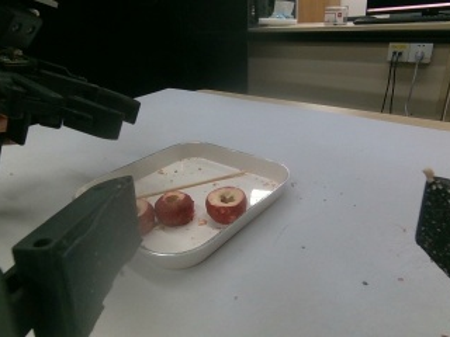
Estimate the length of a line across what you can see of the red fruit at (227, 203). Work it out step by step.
Actual size ≈ 3.1 cm
Opposite edges: (208, 213), (245, 195)
Apparent size = √((245 − 208)² + (213 − 195)²) = 41 px
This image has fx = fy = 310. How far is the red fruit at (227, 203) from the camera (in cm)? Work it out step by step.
Depth = focal length × actual size ÷ apparent size = 310 × 3.1 ÷ 41 = 23.4 cm
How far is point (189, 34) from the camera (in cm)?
137.6
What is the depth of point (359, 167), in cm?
31.3
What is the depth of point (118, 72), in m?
1.219
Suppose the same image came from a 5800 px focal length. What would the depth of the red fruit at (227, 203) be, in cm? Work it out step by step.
Depth = focal length × actual size ÷ apparent size = 5800 × 3.1 ÷ 41 = 438.5 cm
